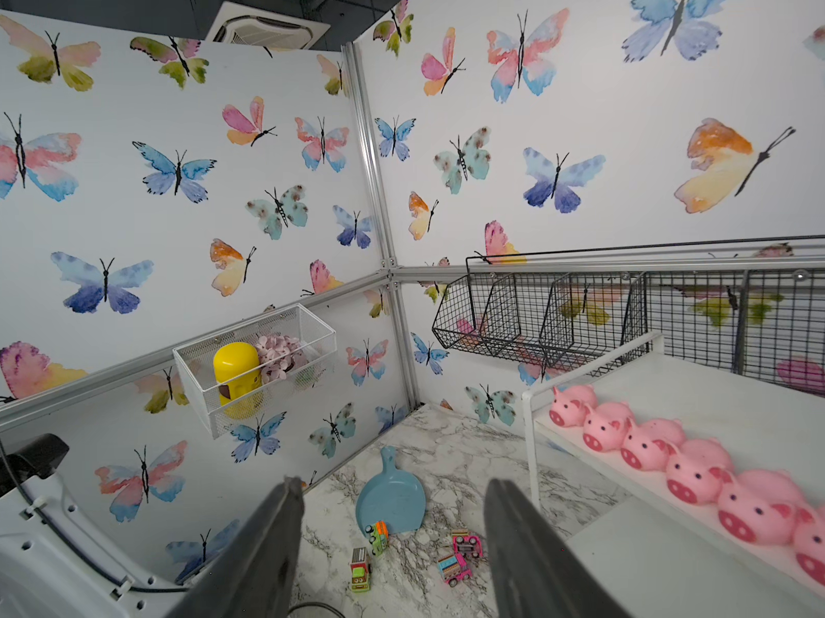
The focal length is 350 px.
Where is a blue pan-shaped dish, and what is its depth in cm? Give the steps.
Location: (393, 498)
Endpoints: (385, 446), (393, 533)
Size in pixels = √((393 - 385)² + (533 - 446)²) = 87 px
Actual size ≈ 18.4 cm
Depth = focal length × actual size / size in pixels = 350 × 18.4 / 87 = 74.0 cm
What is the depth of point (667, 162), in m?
0.506
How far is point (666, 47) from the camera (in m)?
0.471
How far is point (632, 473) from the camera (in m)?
0.263
